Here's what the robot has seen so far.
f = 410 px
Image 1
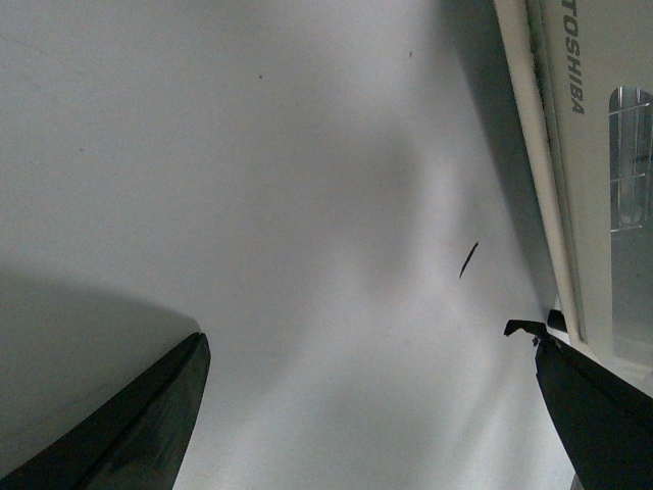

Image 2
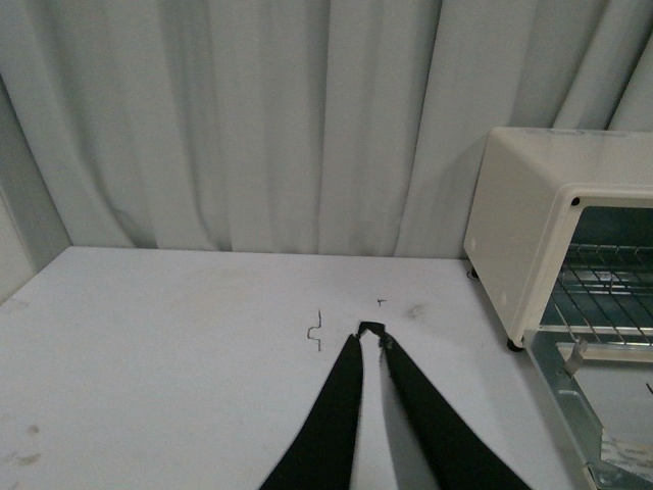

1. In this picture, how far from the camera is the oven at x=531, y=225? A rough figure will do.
approx. 371 mm
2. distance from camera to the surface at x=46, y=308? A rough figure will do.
approx. 491 mm
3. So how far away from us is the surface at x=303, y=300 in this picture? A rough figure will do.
approx. 514 mm
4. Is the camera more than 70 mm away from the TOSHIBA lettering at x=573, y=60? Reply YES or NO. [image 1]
YES
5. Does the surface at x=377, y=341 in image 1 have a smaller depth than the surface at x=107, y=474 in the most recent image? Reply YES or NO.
YES
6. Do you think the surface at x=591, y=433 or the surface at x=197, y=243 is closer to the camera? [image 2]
the surface at x=591, y=433
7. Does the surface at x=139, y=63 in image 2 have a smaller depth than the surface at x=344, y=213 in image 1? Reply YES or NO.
NO
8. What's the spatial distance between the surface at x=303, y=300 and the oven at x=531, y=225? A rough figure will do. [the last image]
approx. 273 mm
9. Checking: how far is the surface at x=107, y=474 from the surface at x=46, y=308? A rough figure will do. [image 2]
approx. 262 mm
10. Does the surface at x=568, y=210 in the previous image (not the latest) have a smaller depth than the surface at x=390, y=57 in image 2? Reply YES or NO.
YES
